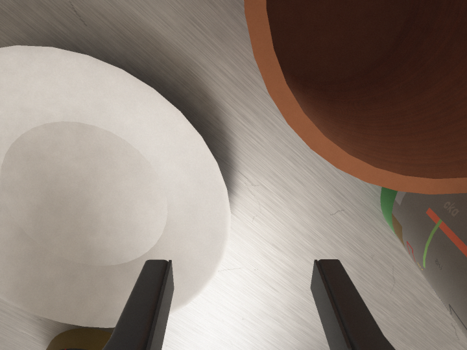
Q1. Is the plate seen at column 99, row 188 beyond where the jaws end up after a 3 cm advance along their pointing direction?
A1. Yes.

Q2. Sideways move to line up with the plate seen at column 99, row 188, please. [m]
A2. My estimate is 0.071 m left.

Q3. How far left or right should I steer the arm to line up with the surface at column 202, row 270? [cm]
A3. Approximately 1.8 cm left.

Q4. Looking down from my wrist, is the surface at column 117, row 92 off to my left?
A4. Yes.

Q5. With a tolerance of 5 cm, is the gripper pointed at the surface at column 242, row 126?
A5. Yes.

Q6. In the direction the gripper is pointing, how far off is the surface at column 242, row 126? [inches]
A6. Roughly 2.8 in.

